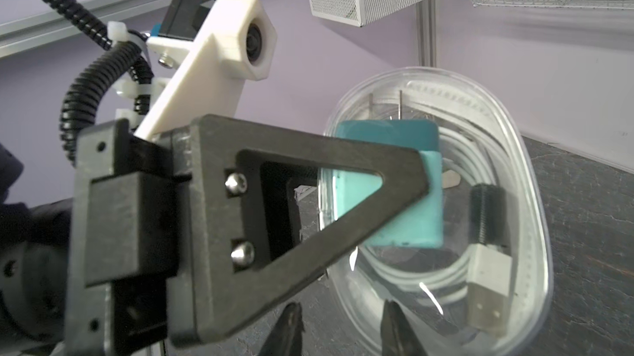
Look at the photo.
Operator: For the teal charger block at x=415, y=229, what's the left/right correction for the gripper? A rough figure will do.
Robot: 3 centimeters to the right
Operator: How far is the teal charger block at x=415, y=229 from where the picture was taken? A rough figure will do.
Robot: 11 centimeters
